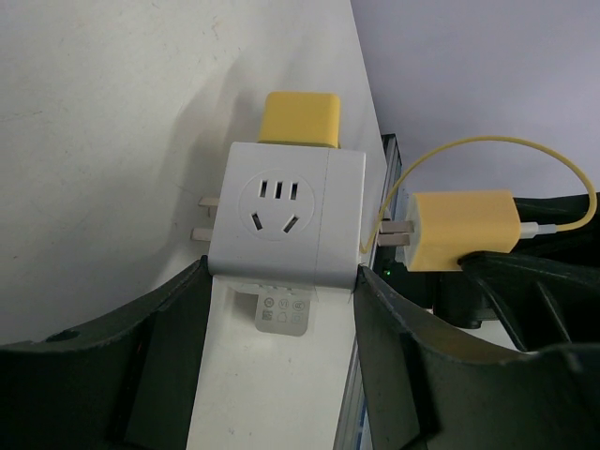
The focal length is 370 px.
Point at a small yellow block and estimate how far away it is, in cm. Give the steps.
Position in the image: (296, 117)
Opposite edges: (263, 116), (340, 121)
Apparent size = √((340 − 263)² + (121 − 116)²) = 77 px
Real size ≈ 4.0 cm
Distance from the camera = focal length × real size ÷ apparent size = 370 × 4.0 ÷ 77 = 19.2 cm
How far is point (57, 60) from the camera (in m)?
0.12
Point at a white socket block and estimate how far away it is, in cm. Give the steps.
Position in the image: (286, 233)
Opposite edges: (215, 215), (359, 225)
Apparent size = √((359 − 215)² + (225 − 215)²) = 144 px
Real size ≈ 5.7 cm
Distance from the camera = focal length × real size ÷ apparent size = 370 × 5.7 ÷ 144 = 14.6 cm
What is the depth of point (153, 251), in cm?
15.7
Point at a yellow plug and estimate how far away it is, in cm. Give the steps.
Position in the image: (455, 224)
Opposite edges: (413, 232), (521, 229)
Apparent size = √((521 − 413)² + (232 − 229)²) = 108 px
Real size ≈ 4.5 cm
Distance from the camera = focal length × real size ÷ apparent size = 370 × 4.5 ÷ 108 = 15.4 cm
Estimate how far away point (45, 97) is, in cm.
11.7
